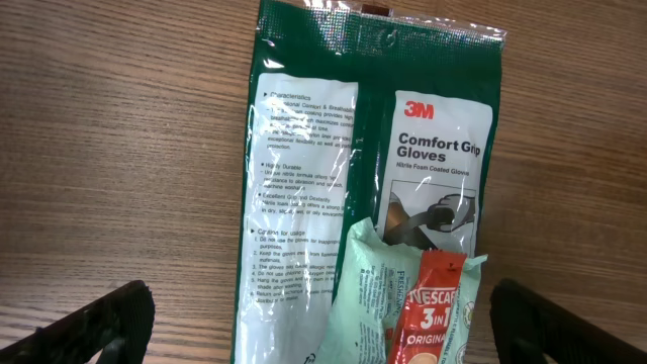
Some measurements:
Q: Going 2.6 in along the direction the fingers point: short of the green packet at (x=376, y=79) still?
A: Yes
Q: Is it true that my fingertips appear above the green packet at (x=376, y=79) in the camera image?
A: No.
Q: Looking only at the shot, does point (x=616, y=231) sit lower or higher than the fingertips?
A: In the shot, point (x=616, y=231) appears higher than the fingertips.
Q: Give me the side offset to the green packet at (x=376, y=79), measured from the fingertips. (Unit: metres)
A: I'd say 0.028 m to the right.
